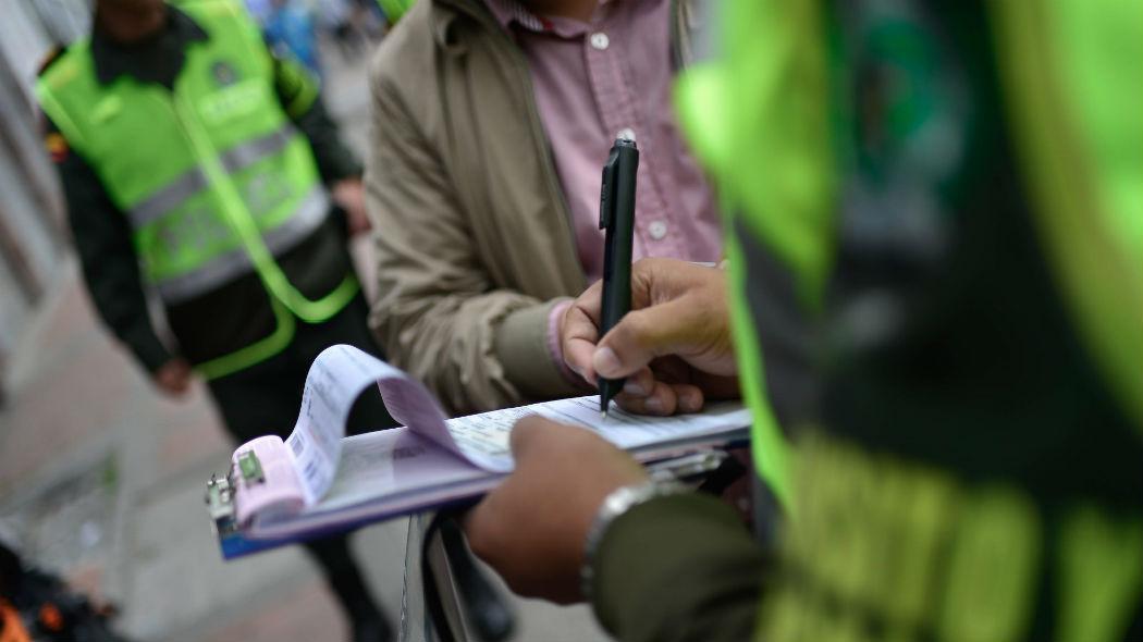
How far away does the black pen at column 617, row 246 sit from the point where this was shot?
76.2 cm
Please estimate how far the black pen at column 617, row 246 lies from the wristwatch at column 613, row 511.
23.6 cm
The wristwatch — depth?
55.8 cm
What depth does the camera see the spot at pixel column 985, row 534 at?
46.7 cm
